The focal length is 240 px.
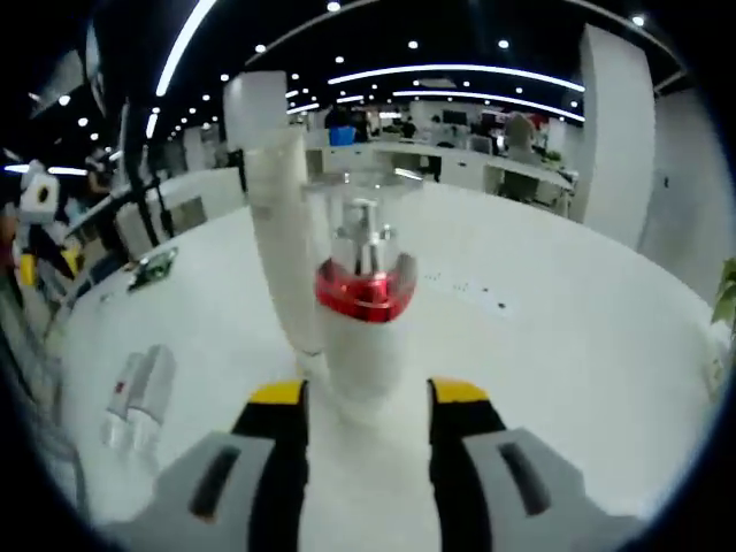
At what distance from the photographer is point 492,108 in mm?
3813

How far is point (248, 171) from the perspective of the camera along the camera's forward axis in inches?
4.75

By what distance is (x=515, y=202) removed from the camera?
65.5cm

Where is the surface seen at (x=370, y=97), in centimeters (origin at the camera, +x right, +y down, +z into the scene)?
(5.9, -428.1, 467.9)

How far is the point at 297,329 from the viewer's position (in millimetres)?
162

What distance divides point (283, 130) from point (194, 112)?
19.492 ft

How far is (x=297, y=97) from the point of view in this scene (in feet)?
13.958

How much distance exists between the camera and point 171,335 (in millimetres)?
219

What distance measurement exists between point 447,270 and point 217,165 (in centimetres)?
570.7

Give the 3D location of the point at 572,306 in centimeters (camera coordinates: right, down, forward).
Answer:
(28.3, 4.5, 24.4)

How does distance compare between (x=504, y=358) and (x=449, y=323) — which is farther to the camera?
(x=449, y=323)

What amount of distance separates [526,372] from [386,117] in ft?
19.660

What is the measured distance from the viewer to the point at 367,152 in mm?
2344

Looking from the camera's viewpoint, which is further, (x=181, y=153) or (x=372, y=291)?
(x=181, y=153)

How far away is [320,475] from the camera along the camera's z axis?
0.119m

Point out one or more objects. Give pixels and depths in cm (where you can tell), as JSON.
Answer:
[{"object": "tall white tube", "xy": [281, 206], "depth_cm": 11.4}, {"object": "pump bottle", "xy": [365, 316]}]

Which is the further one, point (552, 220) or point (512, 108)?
point (512, 108)

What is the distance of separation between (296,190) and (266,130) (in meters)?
4.818
